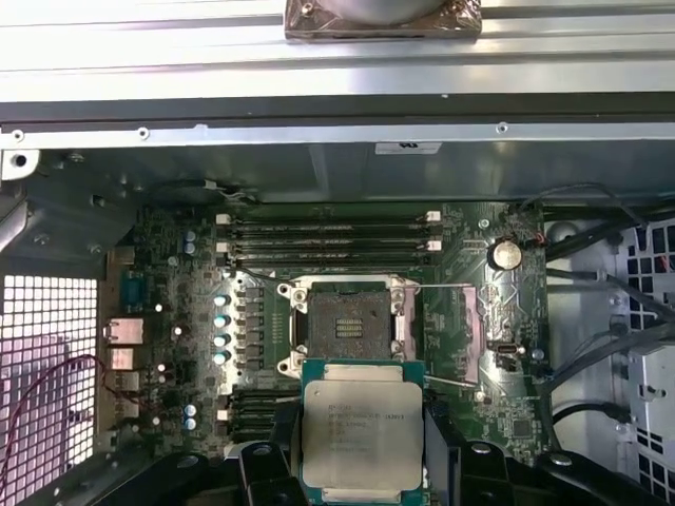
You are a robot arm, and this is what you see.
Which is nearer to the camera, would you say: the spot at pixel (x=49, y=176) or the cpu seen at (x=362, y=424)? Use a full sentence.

Comparing the spot at pixel (x=49, y=176) and the cpu seen at (x=362, y=424), the smaller distance from the camera belongs to the cpu seen at (x=362, y=424).

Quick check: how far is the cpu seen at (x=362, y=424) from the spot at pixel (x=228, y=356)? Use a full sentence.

The distance from the cpu seen at (x=362, y=424) to the spot at pixel (x=228, y=356) is 171mm.

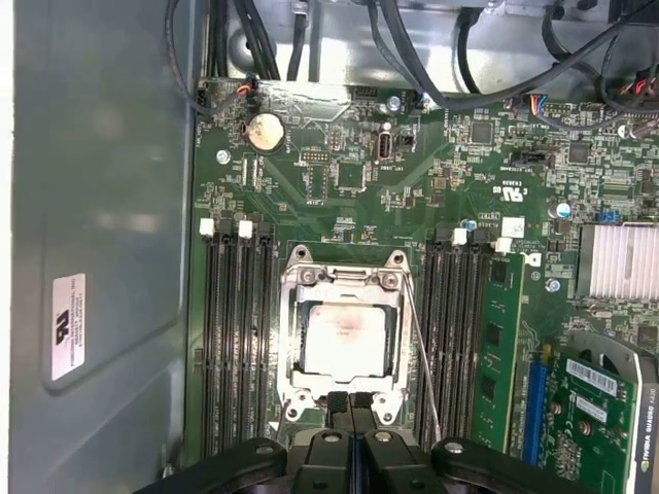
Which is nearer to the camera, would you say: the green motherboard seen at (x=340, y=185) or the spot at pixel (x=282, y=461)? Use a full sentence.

Comparing the green motherboard seen at (x=340, y=185) and the spot at pixel (x=282, y=461), the smaller distance from the camera belongs to the spot at pixel (x=282, y=461).

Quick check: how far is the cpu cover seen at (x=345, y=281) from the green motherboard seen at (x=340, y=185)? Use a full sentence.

The distance from the cpu cover seen at (x=345, y=281) to the green motherboard seen at (x=340, y=185) is 54mm.

